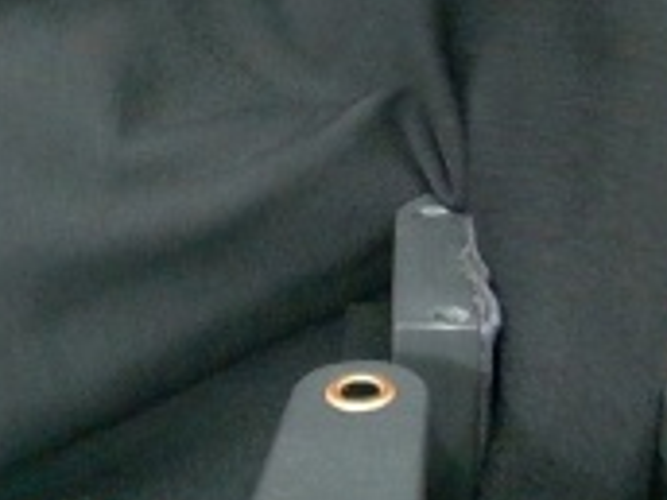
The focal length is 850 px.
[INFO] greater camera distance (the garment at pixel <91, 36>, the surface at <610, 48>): the garment at pixel <91, 36>
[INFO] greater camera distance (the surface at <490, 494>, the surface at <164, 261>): the surface at <164, 261>
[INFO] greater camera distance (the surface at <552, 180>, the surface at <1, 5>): the surface at <1, 5>
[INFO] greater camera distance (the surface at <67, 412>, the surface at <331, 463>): the surface at <67, 412>
